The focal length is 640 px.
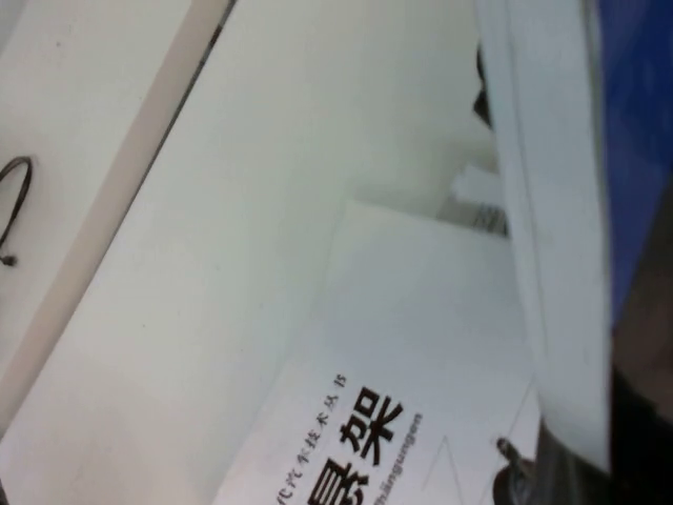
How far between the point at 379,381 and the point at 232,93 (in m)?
0.329

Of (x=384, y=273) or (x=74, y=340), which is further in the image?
(x=74, y=340)

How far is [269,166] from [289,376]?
0.665 ft

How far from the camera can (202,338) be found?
41.0 centimetres

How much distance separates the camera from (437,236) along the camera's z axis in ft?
0.781

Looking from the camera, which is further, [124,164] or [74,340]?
[124,164]

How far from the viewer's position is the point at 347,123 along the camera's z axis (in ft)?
1.287

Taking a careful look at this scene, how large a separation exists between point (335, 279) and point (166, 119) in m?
0.426

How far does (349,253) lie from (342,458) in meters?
0.178

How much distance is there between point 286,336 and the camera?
360 mm

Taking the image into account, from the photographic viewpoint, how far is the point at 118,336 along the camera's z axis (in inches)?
18.83

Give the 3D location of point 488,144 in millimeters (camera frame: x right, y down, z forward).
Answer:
(77, -61, 316)

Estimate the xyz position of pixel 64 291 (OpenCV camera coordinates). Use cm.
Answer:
(-25.7, 2.4, 61.4)

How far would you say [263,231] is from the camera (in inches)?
16.07

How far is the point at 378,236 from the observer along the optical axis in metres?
0.258

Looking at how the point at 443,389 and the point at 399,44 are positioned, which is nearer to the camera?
the point at 443,389

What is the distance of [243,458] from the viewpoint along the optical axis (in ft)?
0.862
